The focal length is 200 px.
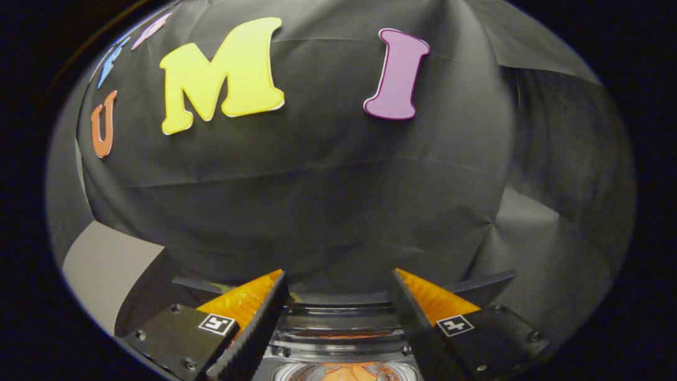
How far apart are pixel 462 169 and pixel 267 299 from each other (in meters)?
0.535

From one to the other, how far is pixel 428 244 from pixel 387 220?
0.577 feet

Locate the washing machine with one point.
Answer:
(338, 319)

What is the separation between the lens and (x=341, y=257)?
2.285 feet

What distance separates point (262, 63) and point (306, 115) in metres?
0.189

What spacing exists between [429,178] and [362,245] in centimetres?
34.6

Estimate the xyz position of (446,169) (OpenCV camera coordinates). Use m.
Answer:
(0.292, -0.067, 0.486)

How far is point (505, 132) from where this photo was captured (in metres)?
0.350

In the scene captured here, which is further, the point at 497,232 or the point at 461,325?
the point at 497,232

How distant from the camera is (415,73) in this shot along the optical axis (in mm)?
383

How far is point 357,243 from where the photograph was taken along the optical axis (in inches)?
26.08

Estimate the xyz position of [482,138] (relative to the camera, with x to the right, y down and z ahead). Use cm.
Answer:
(36.3, -15.7, 39.1)

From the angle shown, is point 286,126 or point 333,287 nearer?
point 286,126

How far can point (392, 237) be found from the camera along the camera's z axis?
2.101 feet

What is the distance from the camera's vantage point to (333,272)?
73.5cm

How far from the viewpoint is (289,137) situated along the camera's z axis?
0.450 metres

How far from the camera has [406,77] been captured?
39.0 centimetres
